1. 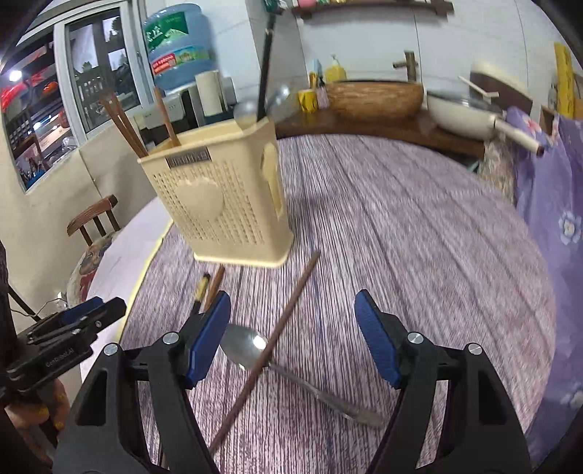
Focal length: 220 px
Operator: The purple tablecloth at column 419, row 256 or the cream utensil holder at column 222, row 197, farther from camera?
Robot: the purple tablecloth
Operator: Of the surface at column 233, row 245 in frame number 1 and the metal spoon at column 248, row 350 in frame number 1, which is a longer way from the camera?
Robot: the surface at column 233, row 245 in frame number 1
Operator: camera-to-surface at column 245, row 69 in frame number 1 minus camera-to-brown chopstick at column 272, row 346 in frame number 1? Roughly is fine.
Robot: 53 centimetres
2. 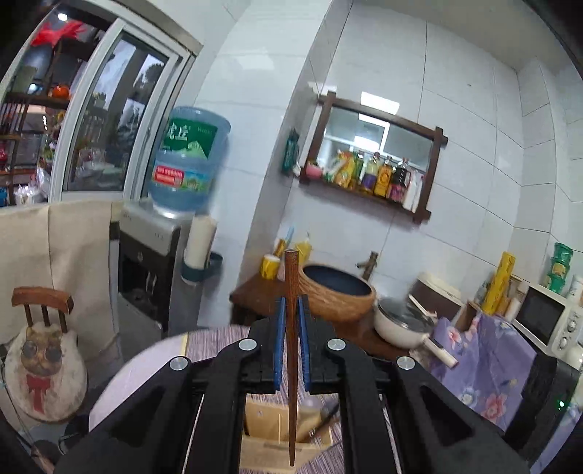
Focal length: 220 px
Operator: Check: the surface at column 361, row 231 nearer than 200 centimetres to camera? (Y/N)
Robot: Y
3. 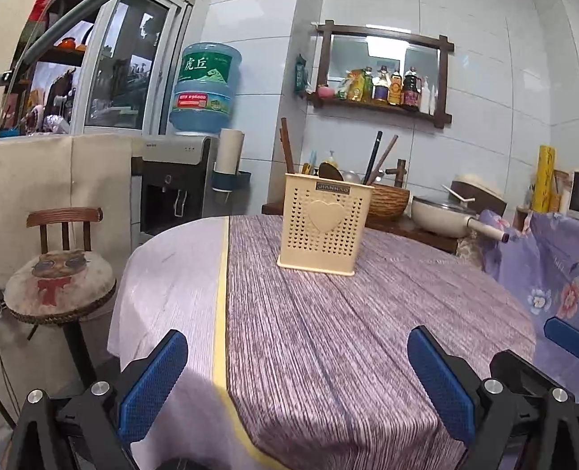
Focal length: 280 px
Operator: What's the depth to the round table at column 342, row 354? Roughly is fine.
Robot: 24 centimetres
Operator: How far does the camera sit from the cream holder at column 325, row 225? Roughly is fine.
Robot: 43 centimetres
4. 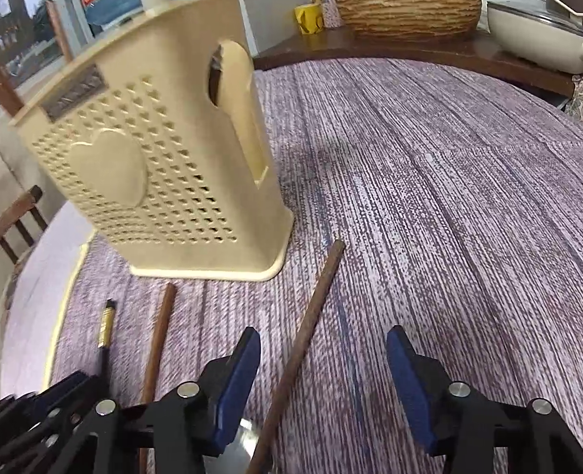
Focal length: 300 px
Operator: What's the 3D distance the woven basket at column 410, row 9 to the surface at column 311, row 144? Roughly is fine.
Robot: 48 centimetres
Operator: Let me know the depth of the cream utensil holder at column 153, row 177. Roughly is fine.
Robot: 13 centimetres
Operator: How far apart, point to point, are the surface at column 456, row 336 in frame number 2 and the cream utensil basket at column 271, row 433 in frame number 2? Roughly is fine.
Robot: 87 centimetres
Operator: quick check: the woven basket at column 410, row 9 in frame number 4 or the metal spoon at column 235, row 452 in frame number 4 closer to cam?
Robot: the metal spoon
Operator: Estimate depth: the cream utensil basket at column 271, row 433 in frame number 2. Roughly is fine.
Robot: 26 centimetres
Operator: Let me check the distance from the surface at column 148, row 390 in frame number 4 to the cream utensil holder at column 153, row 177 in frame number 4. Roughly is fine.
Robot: 12 centimetres
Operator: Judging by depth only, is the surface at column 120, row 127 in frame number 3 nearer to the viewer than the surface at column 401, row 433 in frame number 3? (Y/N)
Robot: N
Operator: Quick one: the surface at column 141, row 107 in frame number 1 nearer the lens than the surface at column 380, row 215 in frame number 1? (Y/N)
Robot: N
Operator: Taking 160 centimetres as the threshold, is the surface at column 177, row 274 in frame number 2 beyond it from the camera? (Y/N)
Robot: N
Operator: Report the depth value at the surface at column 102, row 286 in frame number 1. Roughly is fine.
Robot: 27 centimetres
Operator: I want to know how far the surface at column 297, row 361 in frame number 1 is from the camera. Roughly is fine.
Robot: 17 centimetres
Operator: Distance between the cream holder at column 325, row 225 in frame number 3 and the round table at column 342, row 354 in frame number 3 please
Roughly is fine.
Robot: 23 centimetres
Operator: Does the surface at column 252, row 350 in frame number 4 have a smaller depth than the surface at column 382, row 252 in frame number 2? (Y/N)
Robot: Y
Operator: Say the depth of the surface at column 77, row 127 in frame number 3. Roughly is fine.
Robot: 69 centimetres
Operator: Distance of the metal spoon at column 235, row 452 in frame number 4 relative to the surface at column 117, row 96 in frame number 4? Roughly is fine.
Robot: 16 centimetres
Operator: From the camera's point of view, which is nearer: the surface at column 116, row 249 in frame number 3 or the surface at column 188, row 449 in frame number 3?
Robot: the surface at column 188, row 449 in frame number 3
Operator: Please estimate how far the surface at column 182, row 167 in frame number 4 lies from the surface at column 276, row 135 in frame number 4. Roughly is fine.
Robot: 20 centimetres
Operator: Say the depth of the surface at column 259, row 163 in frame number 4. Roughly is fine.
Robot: 16 centimetres
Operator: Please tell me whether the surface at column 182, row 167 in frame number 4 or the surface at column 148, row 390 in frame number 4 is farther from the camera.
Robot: the surface at column 148, row 390 in frame number 4
